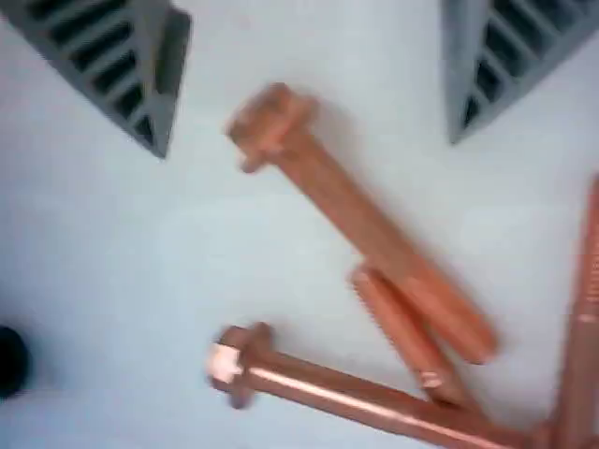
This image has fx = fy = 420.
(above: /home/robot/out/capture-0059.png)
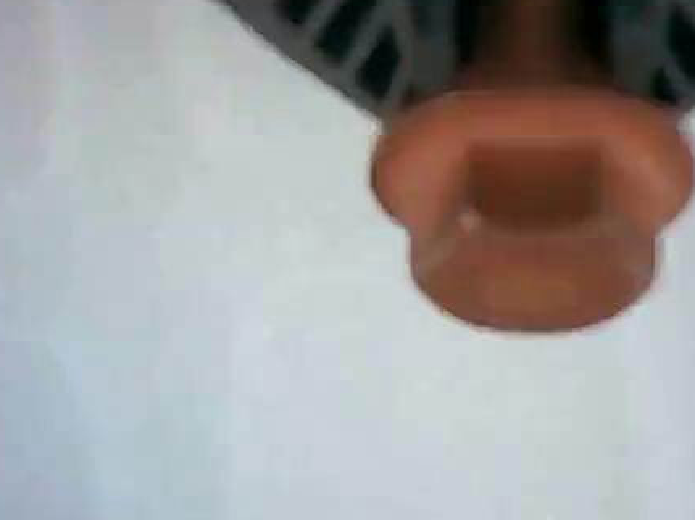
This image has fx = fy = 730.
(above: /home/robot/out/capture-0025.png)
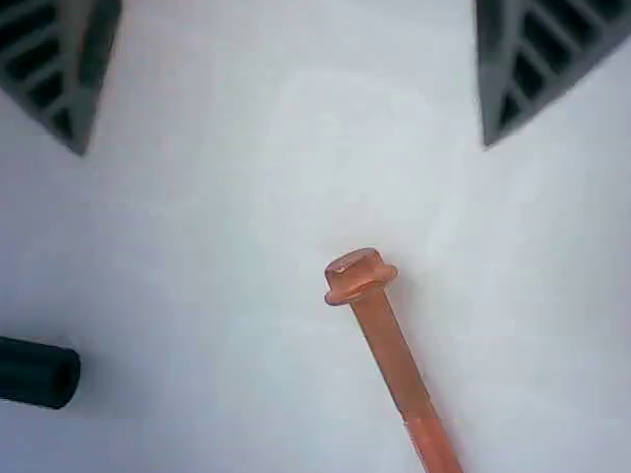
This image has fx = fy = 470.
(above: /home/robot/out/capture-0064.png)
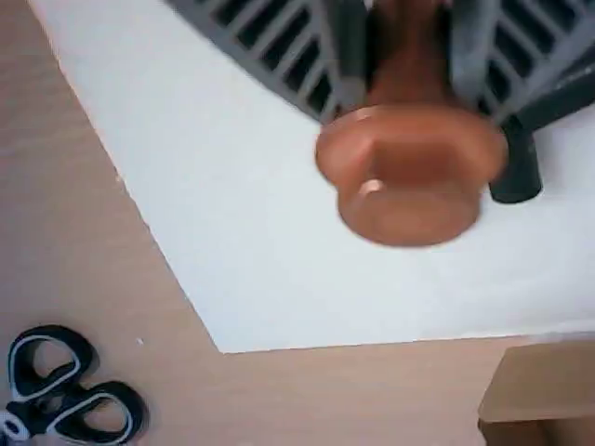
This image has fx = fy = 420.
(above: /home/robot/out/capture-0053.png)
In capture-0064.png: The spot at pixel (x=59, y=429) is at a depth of 22.1 cm.
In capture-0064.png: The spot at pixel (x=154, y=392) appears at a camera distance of 22.9 cm.
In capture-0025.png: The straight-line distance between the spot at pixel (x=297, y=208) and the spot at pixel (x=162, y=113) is 4.6 cm.
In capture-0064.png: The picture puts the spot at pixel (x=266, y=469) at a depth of 22.6 cm.
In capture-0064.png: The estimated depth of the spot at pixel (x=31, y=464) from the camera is 21.6 cm.
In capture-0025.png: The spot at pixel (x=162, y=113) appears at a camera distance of 20.5 cm.
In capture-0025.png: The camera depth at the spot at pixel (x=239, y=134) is 20.7 cm.
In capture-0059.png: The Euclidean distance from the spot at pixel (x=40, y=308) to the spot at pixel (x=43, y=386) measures 3.1 cm.
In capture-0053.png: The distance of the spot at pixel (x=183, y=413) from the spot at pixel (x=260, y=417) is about 4.5 cm.
